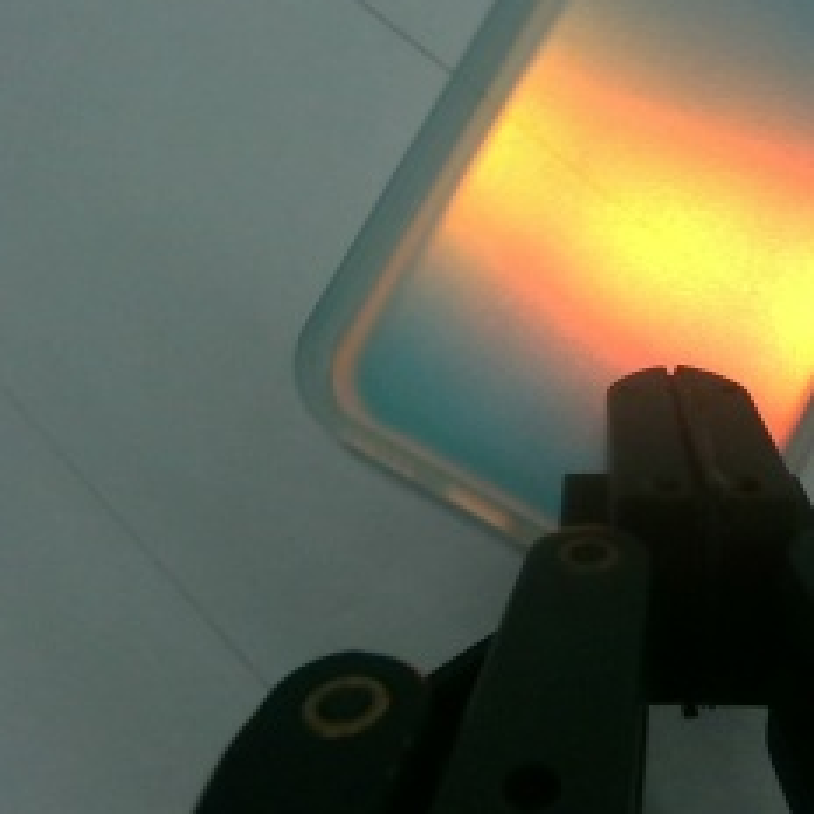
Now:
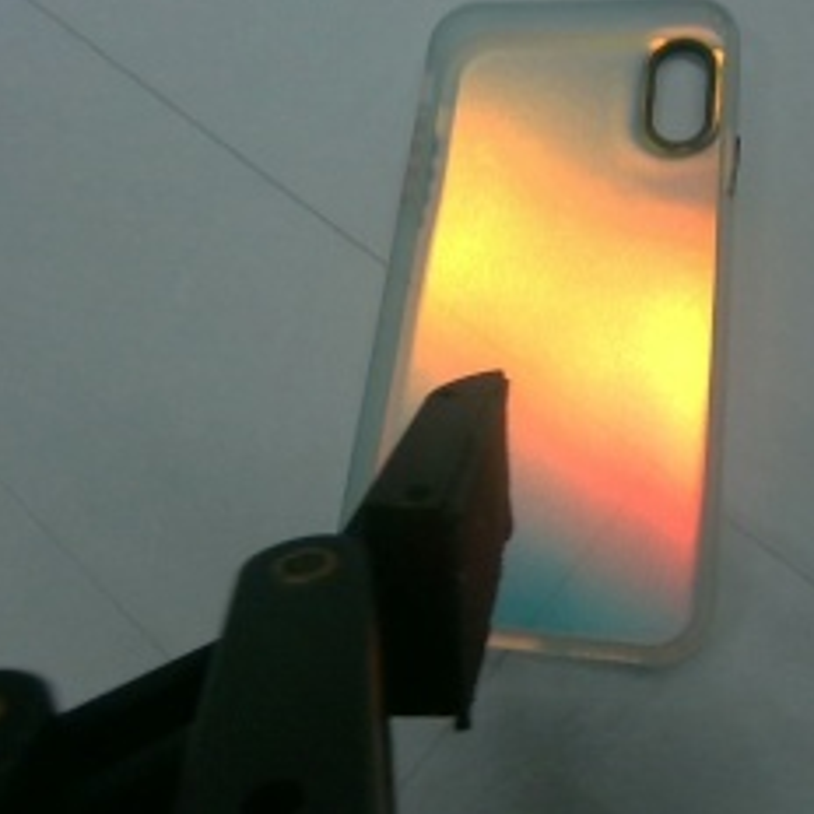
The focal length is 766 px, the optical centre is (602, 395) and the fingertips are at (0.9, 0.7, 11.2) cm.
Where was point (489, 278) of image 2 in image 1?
[606, 107]
